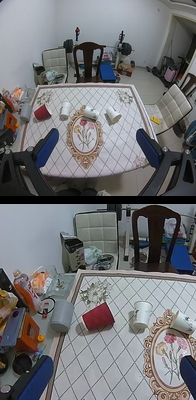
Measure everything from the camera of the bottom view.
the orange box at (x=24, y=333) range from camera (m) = 0.461
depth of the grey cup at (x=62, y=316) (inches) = 21.2
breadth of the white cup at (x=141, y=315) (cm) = 6.2
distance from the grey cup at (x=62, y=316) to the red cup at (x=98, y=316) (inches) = 5.2
